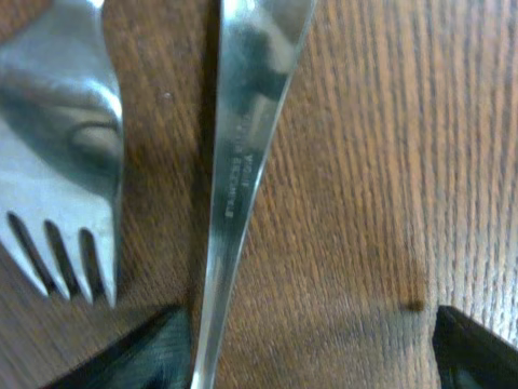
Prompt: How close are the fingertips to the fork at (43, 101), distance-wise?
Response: 7.6 centimeters in a straight line.

